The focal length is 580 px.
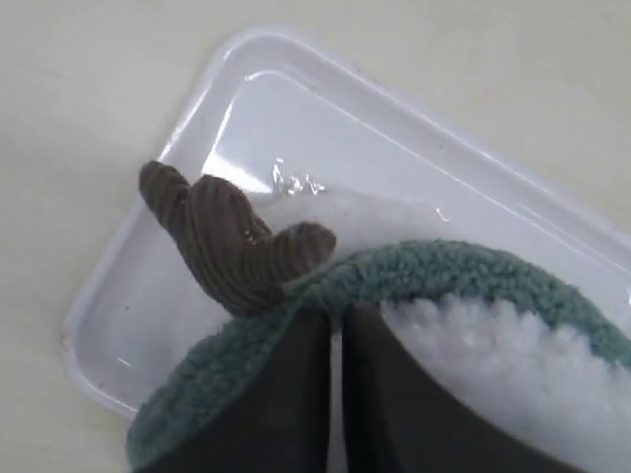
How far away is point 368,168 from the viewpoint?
0.295 m

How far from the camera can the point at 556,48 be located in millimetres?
299

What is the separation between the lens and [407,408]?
7.7cm

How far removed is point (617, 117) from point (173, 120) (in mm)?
230

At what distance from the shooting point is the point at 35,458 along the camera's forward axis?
29.0 cm

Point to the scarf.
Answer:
[467, 266]

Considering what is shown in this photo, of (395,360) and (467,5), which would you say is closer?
(395,360)

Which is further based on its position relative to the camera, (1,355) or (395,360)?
(1,355)

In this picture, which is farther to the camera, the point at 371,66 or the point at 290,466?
the point at 371,66

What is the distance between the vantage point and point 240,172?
0.289m

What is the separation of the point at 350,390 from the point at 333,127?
207 millimetres

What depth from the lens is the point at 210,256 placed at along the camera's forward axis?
15.7 centimetres

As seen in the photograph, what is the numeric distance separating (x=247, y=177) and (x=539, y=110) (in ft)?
0.510

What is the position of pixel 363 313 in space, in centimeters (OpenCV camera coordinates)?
(0.9, 1.5, 11.1)

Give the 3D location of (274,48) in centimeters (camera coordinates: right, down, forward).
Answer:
(-2.0, -9.4, 28.5)

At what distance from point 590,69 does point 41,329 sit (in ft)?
1.010

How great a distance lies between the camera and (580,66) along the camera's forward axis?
301 millimetres

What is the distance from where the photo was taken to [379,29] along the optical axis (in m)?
0.289

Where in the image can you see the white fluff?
[525,365]
